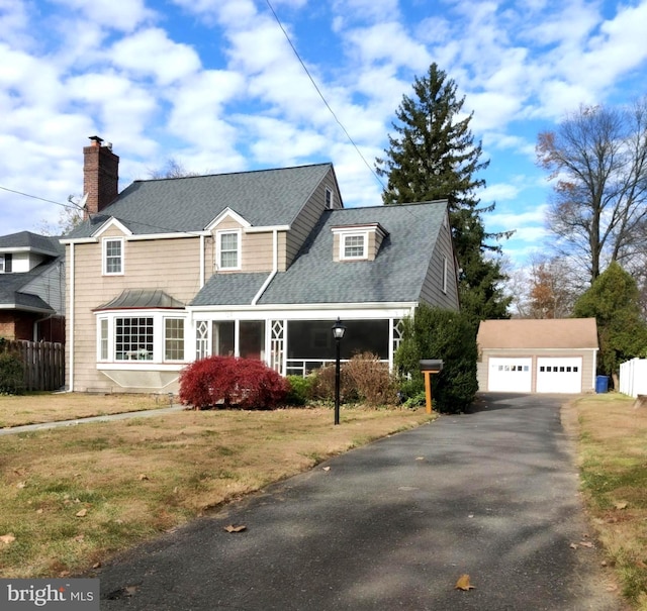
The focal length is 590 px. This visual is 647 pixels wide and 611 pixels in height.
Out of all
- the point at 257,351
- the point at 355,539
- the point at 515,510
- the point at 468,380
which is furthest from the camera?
the point at 257,351

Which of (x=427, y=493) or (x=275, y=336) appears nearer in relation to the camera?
(x=427, y=493)

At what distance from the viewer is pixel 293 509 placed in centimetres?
595

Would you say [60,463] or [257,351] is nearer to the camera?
[60,463]

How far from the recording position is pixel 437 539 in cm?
500

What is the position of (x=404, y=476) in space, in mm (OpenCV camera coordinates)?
(1024, 2149, 7473)

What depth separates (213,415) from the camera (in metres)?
14.4

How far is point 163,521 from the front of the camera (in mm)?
5461

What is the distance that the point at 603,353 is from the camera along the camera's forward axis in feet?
114

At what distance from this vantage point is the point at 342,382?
16734 mm

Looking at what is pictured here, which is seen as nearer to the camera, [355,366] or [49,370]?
[355,366]

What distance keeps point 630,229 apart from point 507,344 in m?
13.5

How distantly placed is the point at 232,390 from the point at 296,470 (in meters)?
8.24

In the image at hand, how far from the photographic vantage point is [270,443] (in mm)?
9656

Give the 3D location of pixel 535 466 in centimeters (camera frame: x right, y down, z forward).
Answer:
(298, 226, 837)

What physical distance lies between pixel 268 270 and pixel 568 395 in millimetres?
18431

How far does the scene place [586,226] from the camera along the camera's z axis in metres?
41.2

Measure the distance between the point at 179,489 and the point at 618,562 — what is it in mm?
4302

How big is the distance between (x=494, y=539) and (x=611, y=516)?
1.47 meters

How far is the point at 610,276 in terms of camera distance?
35.5m

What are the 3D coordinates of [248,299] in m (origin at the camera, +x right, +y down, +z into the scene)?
(-2.48, -0.20, 19.56)

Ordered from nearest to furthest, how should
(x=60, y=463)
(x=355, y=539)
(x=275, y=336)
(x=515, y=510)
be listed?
1. (x=355, y=539)
2. (x=515, y=510)
3. (x=60, y=463)
4. (x=275, y=336)

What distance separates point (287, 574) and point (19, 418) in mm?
10829
